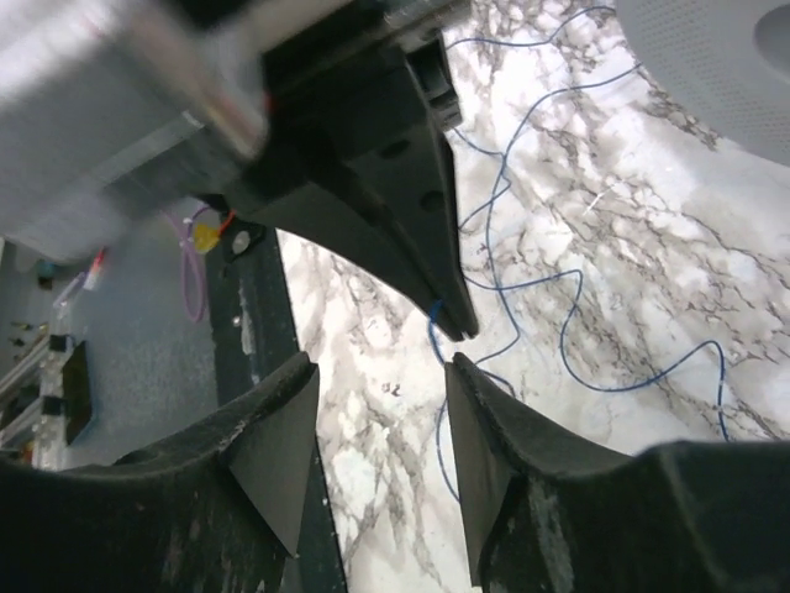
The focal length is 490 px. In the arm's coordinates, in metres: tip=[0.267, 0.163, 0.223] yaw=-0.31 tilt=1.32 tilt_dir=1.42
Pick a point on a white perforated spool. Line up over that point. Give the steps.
White perforated spool: at (717, 54)
Spot straight below the gripper: (574, 435)
Error right in the image ≈ 0.124 m
Error up in the image ≈ 0.166 m
Image right, in the arm's axes = (cos(yaw), sin(yaw)) = (cos(-0.31), sin(-0.31)) = (0.952, -0.305)
Image up, in the arm's axes = (-sin(yaw), cos(yaw)) = (0.305, 0.952)
Move = error right × image right + error up × image up = 0.124 × (0.952, -0.305) + 0.166 × (0.305, 0.952) = (0.169, 0.120) m
Goal = tip + move = (0.267, 0.163) + (0.169, 0.120) = (0.436, 0.283) m
Length of the move = √(0.169² + 0.120²) = 0.207 m
Lined up before moving (within 0.02 m)? 0.207 ≥ 0.02, so no
